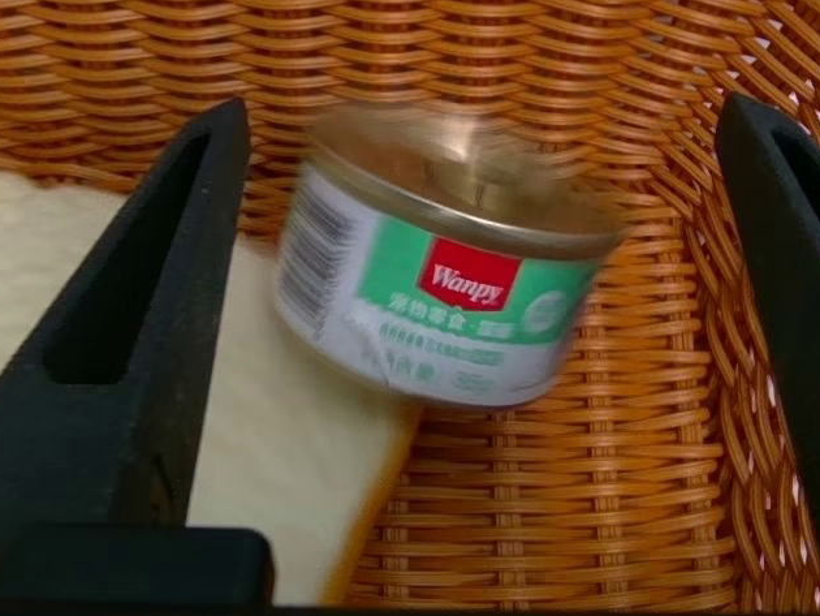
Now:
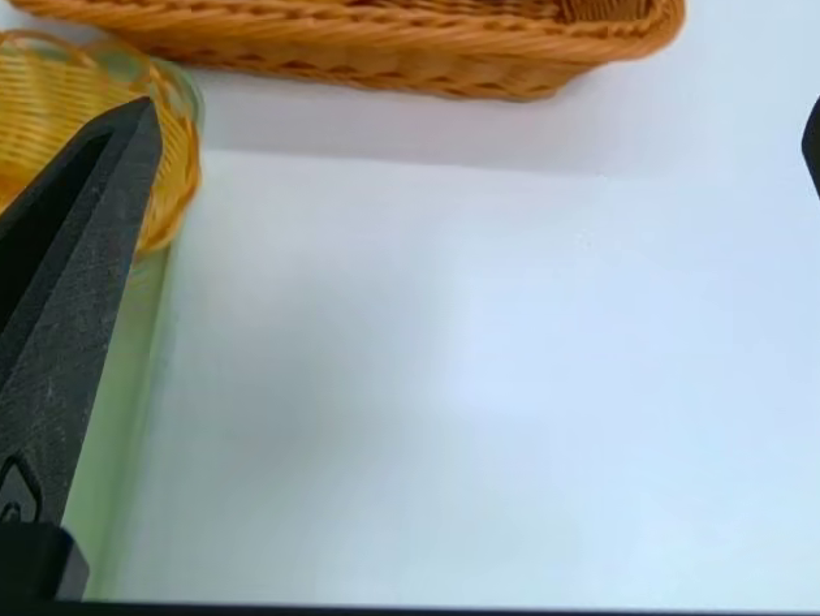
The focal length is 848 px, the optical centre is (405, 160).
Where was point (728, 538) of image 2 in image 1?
out of view
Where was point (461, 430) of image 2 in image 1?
out of view
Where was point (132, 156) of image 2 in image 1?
on the gripper
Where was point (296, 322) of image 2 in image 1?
out of view
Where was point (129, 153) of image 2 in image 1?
on the gripper
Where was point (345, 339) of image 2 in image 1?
out of view
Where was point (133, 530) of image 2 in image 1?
out of view
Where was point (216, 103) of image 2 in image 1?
out of view
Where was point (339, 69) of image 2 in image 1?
out of view
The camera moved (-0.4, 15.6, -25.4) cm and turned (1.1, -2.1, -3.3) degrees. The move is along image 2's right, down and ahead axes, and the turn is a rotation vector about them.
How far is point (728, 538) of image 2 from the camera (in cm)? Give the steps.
Match in image 1: out of view, so can't triangulate
Estimated depth ≈ 32.9 cm
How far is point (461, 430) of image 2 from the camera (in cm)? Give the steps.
Match in image 1: out of view, so can't triangulate
Estimated depth ≈ 34.5 cm
